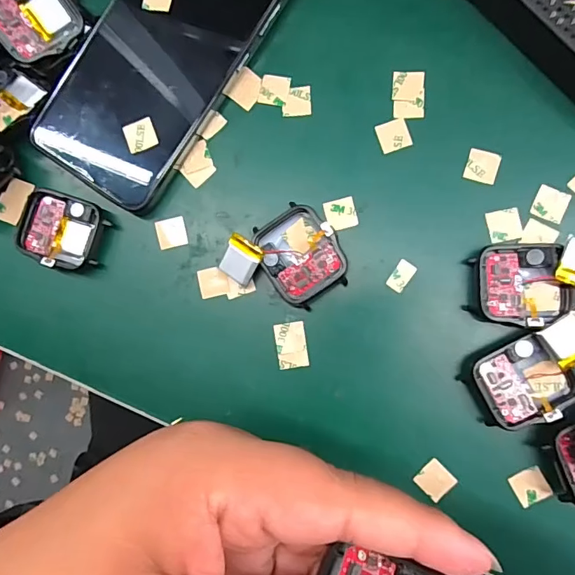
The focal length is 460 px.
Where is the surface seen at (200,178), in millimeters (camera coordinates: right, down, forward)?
(-47, -58, 243)

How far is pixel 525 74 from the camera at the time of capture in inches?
8.92

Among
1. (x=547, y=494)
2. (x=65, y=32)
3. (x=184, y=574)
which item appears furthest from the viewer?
(x=65, y=32)

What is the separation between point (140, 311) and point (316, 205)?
109 mm

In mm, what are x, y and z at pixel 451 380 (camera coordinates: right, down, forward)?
(82, 46, 226)

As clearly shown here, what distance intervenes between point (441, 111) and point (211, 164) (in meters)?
0.122

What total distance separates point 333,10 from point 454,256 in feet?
0.468

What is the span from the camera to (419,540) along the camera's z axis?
122 mm

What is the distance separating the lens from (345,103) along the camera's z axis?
0.777 feet

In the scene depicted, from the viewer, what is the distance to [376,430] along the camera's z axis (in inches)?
8.96

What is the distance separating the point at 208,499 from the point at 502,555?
174 millimetres

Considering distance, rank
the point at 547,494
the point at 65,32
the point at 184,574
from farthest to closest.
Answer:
1. the point at 65,32
2. the point at 547,494
3. the point at 184,574

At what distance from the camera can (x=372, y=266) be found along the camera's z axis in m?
0.232

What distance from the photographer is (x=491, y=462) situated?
0.723ft

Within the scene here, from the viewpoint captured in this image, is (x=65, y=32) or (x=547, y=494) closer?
(x=547, y=494)

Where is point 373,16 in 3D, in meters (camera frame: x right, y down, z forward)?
(0.045, -0.141, 0.236)

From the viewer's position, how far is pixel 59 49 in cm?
24.0

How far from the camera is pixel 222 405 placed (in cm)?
23.4

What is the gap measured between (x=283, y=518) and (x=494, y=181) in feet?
0.617

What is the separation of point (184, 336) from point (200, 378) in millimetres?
24

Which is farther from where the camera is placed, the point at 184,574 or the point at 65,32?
the point at 65,32

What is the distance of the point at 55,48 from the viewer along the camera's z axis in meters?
0.239

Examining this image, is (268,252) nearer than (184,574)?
No
